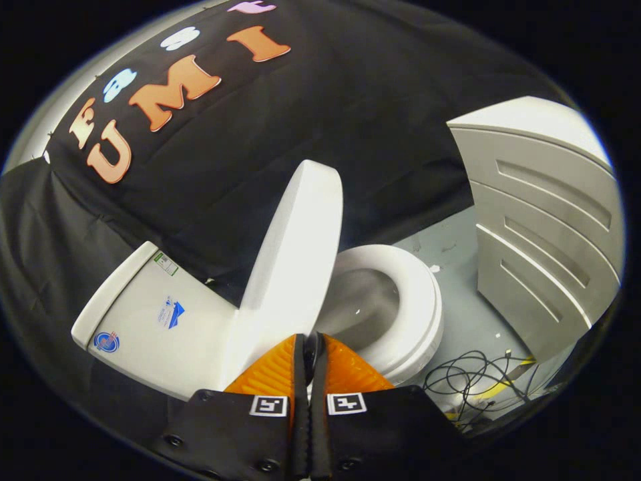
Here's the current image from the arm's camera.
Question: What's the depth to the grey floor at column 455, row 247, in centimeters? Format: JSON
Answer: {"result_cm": 87.4}

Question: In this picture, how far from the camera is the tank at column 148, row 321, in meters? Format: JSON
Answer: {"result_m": 0.316}

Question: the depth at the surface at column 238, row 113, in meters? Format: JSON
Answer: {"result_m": 0.730}

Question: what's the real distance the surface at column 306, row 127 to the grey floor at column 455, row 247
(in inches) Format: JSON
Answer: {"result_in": 35.3}

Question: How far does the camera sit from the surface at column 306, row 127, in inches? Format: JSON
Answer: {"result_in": 32.2}

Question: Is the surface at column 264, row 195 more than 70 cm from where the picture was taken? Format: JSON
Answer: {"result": true}

